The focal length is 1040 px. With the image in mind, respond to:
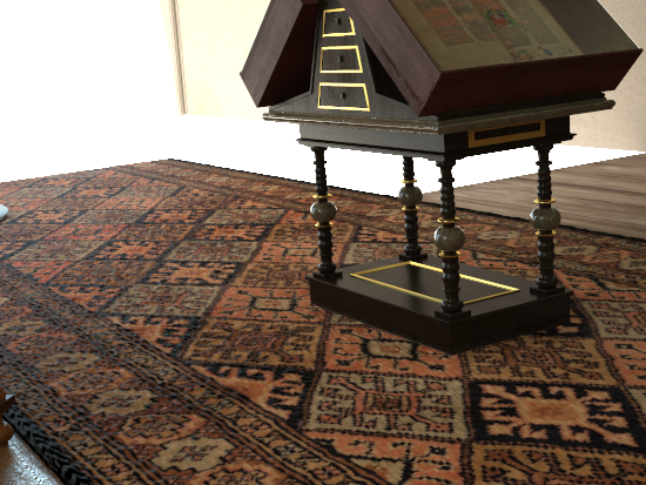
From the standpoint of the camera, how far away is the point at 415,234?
649 centimetres

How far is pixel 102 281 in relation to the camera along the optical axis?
7.25 metres

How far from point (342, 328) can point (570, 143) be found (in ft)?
24.9

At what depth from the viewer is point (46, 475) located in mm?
4113

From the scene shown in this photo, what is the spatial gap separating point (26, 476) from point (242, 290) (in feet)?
9.07

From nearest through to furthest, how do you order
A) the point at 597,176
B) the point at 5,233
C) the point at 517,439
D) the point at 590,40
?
the point at 517,439
the point at 590,40
the point at 5,233
the point at 597,176

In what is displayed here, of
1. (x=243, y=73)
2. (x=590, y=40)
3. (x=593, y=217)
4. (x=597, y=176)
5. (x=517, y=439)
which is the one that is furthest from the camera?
(x=597, y=176)

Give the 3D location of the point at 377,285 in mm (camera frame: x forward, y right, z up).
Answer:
(5909, 306, -245)

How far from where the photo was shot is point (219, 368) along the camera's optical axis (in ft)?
17.1

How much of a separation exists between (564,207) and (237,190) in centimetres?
351

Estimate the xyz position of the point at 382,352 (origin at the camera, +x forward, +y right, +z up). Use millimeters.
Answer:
(5283, 297, -556)

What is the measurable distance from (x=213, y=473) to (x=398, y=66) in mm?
2033

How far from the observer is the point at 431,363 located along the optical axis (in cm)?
509

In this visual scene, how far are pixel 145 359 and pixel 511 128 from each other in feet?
7.23

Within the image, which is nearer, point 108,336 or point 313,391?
point 313,391

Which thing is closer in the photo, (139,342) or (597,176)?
(139,342)

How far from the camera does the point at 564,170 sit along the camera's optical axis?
1077 centimetres

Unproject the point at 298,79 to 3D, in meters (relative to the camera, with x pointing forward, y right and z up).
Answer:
(5.96, -0.14, 0.94)

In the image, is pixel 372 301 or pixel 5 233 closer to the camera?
pixel 372 301

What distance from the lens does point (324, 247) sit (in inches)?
242

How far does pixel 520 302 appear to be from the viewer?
17.7 ft

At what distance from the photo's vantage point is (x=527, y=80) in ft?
16.1

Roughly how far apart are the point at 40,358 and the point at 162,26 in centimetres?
1709
